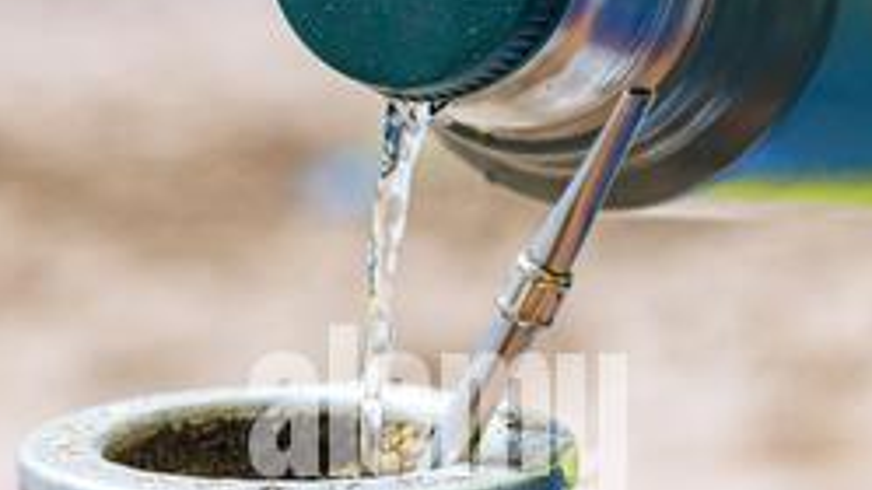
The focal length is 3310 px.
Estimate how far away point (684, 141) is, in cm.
60.2
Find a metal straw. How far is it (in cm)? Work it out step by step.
Location: (537, 285)
Opposite edges: (443, 463), (642, 89)
Size in pixels = √((642 − 443)² + (463 − 89)²) = 424 px
Physical size ≈ 7.3 cm
Distance from the camera = focal length × physical size / size in pixels = 3310 × 7.3 / 424 = 57.0 cm
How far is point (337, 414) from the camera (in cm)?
61.2
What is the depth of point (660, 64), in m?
0.568
